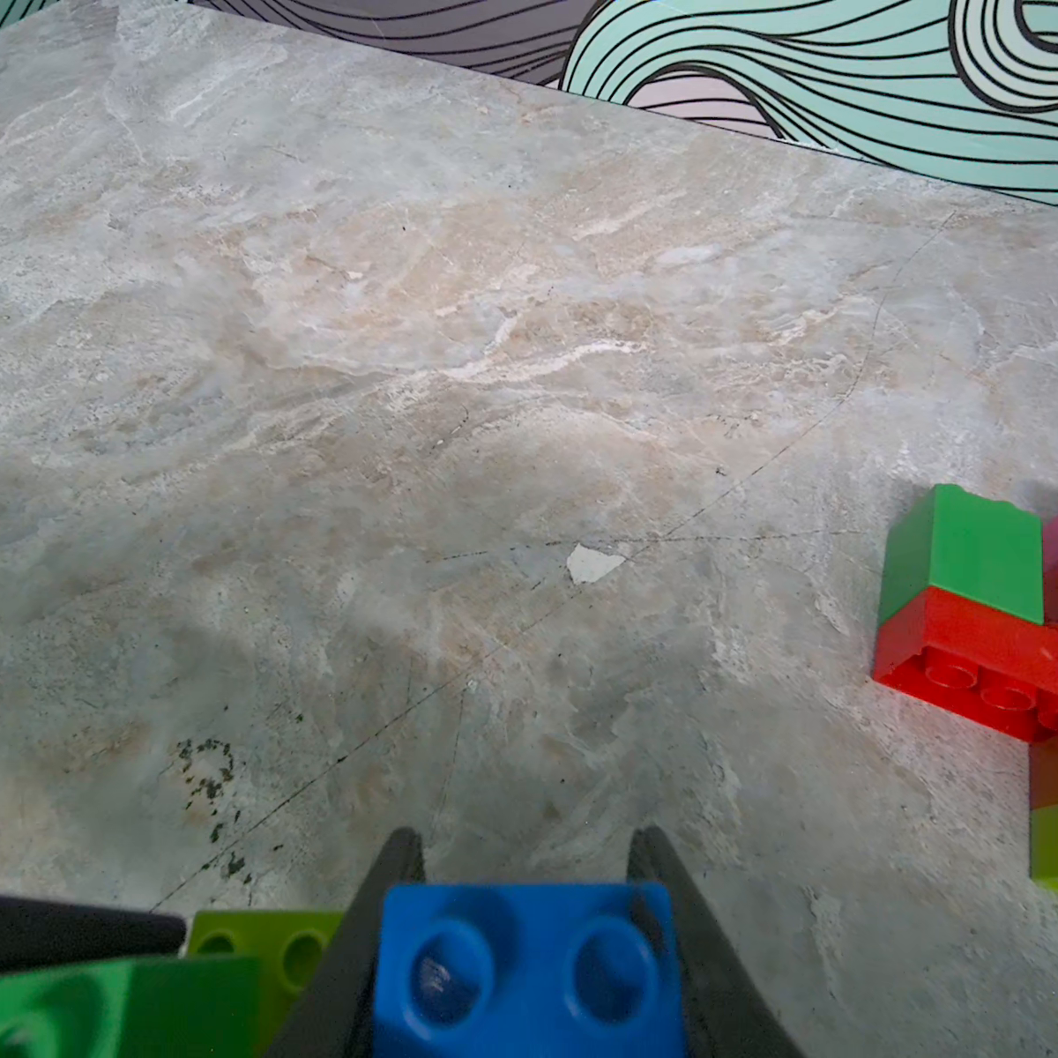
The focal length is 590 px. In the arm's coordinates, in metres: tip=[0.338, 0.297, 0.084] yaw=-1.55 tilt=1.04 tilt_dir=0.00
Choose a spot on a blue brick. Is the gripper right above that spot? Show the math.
Blue brick: at (512, 967)
Going straight down, the gripper lands at: (509, 893)
Gap right in the image ≈ -0.001 m
Gap up in the image ≈ -0.012 m
Image right, in the arm's axes = (cos(yaw), sin(yaw)) = (cos(-1.55), sin(-1.55)) = (0.021, -1.000)
Image up, in the arm's axes = (-sin(yaw), cos(yaw)) = (1.000, 0.021)
Move = gap right * image right + gap up * image up = -0.001 * (0.021, -1.000) + (-0.012) * (1.000, 0.021) = (-0.012, 0.001) m
Target = tip + move = (0.338, 0.297) + (-0.012, 0.001) = (0.326, 0.298) m
Length of the move = sqrt((-0.012)^2 + 0.001^2) = 0.012 m
Lined up (within 0.02 m)? 0.012 < 0.02, so yes
